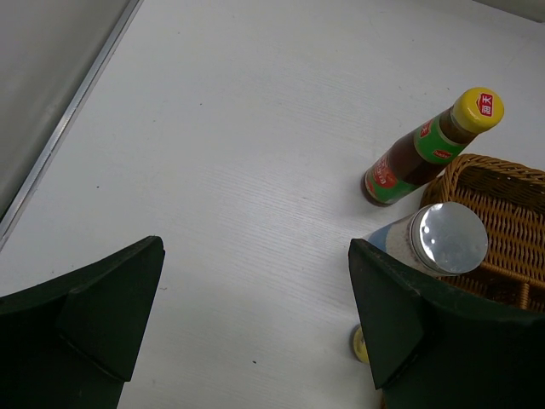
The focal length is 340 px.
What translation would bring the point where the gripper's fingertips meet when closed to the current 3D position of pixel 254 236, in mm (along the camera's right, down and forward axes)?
(-9, 17, 247)

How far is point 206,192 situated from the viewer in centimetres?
40.7

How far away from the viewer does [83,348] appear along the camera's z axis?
8.7 centimetres

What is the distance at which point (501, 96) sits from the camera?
0.475 m

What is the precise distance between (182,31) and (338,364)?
47.3 centimetres

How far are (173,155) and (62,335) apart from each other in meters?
0.357

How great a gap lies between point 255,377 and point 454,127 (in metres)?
0.308

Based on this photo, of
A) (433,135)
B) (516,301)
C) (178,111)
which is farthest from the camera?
(178,111)

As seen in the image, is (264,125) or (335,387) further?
(264,125)

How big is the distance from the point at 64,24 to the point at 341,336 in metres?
0.517

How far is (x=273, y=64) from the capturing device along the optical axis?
18.13 inches

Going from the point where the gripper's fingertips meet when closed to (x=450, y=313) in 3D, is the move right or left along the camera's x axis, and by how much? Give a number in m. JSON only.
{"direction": "right", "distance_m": 0.043}

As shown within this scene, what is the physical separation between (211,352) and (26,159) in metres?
0.346

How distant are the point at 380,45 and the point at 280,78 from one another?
0.160m

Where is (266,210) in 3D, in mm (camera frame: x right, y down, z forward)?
(0, 3, 406)

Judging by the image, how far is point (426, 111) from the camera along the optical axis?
1.507 ft

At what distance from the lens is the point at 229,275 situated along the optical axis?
0.383 m

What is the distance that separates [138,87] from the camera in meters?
0.438

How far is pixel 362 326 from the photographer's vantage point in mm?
129

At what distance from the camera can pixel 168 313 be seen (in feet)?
1.206

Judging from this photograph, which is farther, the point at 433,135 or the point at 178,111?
the point at 178,111

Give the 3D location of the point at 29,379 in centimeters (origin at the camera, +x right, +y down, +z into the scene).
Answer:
(-4.9, 3.6, 6.9)

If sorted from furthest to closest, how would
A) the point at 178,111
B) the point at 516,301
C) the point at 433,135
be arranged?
the point at 178,111 > the point at 516,301 > the point at 433,135

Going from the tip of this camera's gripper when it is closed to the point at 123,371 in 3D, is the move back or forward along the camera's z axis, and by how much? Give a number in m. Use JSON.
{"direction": "back", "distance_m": 0.039}

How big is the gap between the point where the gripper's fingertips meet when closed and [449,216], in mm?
185

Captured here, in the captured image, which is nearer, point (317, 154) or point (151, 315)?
point (151, 315)

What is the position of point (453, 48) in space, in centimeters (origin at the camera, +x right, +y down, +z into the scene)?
(27.8, -23.7, 49.2)
